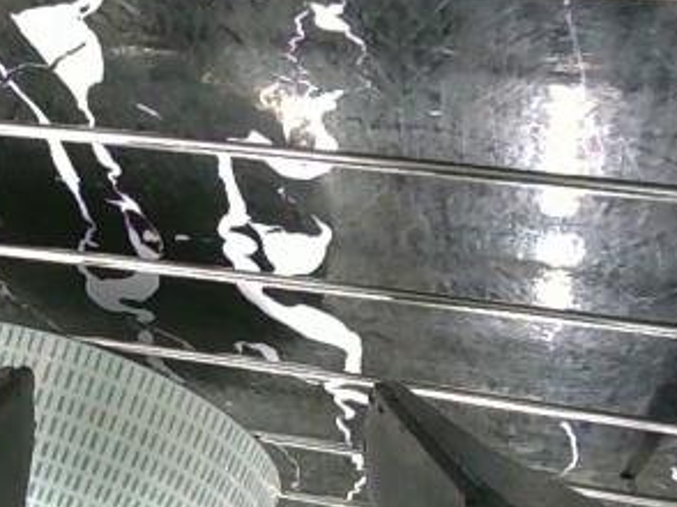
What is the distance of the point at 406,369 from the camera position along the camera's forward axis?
0.705 feet

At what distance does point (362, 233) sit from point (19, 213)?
75 mm

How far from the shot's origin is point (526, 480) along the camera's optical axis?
101 mm

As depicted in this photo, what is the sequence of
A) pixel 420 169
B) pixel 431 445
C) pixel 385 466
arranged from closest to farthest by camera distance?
pixel 431 445, pixel 385 466, pixel 420 169

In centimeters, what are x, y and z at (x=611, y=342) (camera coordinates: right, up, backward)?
(5.4, -1.8, -19.1)

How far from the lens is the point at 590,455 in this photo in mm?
232

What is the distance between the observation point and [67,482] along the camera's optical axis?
17.1 centimetres

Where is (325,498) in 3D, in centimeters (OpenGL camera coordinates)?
(-0.5, -7.8, -28.8)

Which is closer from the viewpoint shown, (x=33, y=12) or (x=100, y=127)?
(x=33, y=12)

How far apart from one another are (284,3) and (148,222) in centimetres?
6.6

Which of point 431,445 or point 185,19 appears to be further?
point 185,19

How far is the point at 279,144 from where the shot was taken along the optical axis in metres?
0.16

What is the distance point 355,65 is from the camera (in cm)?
14.2

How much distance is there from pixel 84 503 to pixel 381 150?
0.09 metres

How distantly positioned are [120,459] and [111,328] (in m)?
0.06

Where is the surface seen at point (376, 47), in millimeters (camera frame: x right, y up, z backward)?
(5, 31, -138)

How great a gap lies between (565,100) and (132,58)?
0.07 meters

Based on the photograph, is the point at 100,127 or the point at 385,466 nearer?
the point at 385,466

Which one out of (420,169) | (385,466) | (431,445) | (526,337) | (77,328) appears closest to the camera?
(431,445)

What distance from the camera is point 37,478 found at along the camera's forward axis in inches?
6.73

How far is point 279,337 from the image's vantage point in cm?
21.2

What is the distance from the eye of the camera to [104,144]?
0.542 feet

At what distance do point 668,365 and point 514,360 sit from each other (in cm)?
3.0
